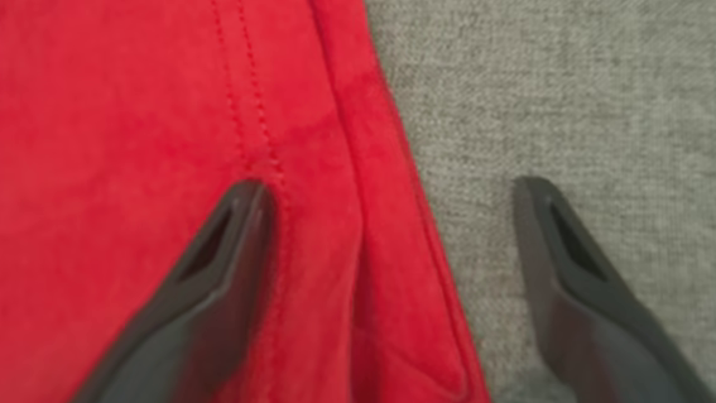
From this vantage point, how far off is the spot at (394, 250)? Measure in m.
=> About 0.090 meters.
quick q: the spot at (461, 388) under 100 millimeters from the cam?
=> Yes.
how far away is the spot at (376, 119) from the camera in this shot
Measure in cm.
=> About 9.8 centimeters.
